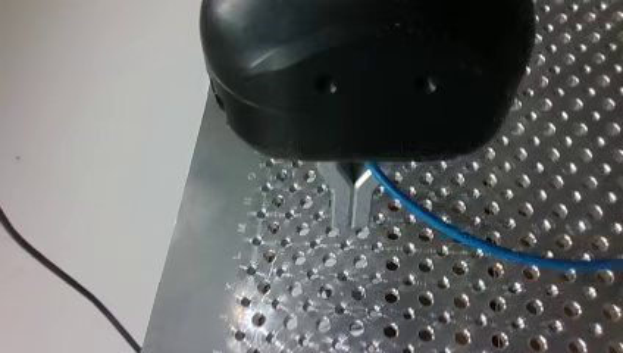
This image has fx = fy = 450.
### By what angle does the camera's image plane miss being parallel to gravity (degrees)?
60

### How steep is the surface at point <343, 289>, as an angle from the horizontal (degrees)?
2

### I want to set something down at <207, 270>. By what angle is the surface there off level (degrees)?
0

